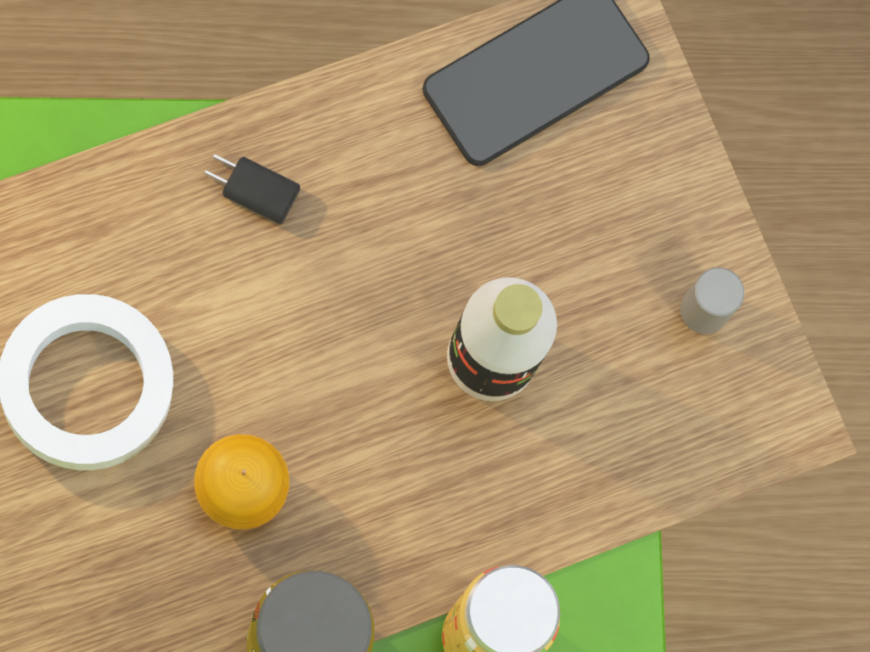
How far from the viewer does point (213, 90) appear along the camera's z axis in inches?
106.30

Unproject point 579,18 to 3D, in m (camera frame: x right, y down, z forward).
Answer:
(0.100, -0.213, 2.038)

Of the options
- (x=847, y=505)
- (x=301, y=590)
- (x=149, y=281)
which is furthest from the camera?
(x=847, y=505)

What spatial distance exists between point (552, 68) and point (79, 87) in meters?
0.775

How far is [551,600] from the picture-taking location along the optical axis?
181.8 cm

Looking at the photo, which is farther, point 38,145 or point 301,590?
point 38,145

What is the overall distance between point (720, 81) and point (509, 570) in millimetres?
1030

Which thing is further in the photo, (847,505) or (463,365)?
(847,505)

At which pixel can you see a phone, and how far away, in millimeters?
(533,75), 2025 millimeters

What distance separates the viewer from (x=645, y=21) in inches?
80.76

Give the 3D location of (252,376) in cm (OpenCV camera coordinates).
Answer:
(-12.1, 3.4, 196.5)

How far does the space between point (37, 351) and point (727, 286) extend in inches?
18.02

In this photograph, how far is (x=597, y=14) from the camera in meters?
2.040

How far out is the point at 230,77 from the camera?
8.873ft

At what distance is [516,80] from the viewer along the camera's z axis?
202.3 cm

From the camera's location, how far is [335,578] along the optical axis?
6.041 feet

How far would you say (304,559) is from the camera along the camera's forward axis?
194.0 cm

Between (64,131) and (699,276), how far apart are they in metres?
0.439
